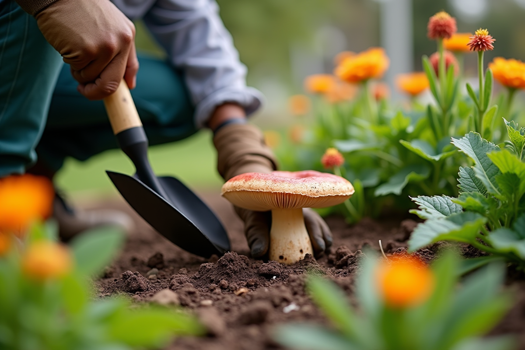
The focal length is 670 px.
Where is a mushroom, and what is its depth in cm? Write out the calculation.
Location: (287, 204)
Opposite edges: (222, 194), (349, 197)
Span in the image = sqrt((349 - 222)^2 + (197 - 194)^2) = 127 px
Real span: about 15.0 cm
Distance = focal length * real span / span in the image = 670 * 15.0 / 127 = 79.1 cm
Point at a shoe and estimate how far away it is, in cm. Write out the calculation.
Location: (86, 218)
Opposite edges: (53, 216), (133, 222)
Span in the image = sqrt((133 - 53)^2 + (222 - 216)^2) = 80 px
Real span: about 14.5 cm
Distance = focal length * real span / span in the image = 670 * 14.5 / 80 = 121.4 cm
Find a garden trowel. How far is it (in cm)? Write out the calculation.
Location: (162, 190)
Opposite edges: (104, 100), (208, 256)
Span in the image = sqrt((208 - 104)^2 + (256 - 100)^2) = 187 px
Real span: about 24.2 cm
Distance = focal length * real span / span in the image = 670 * 24.2 / 187 = 86.7 cm
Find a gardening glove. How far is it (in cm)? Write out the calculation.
Location: (259, 159)
Opposite edges: (223, 127), (316, 255)
Span in the image = sqrt((316 - 223)^2 + (255 - 127)^2) = 158 px
Real span: about 21.9 cm
Distance = focal length * real span / span in the image = 670 * 21.9 / 158 = 92.9 cm
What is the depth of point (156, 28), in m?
1.15
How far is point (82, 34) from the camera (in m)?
0.80
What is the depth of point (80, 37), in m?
0.80
